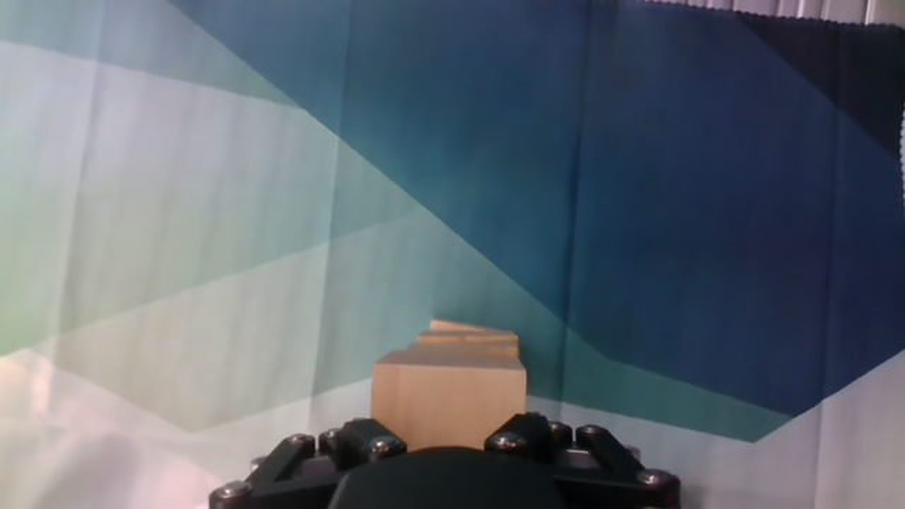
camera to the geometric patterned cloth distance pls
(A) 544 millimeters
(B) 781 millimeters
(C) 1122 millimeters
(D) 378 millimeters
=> A
